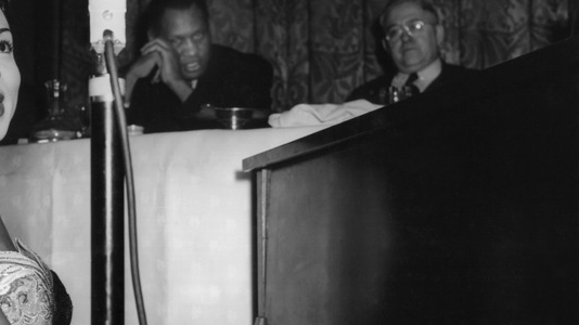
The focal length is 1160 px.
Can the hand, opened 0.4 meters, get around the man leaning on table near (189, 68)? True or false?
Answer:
false
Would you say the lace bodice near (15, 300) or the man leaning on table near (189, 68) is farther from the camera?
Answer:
the man leaning on table
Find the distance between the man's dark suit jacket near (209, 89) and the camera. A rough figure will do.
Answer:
3.9 meters
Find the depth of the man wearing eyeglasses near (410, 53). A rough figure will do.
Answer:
3.9 meters
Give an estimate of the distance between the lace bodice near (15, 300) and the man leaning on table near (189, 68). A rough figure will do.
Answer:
2.0 meters
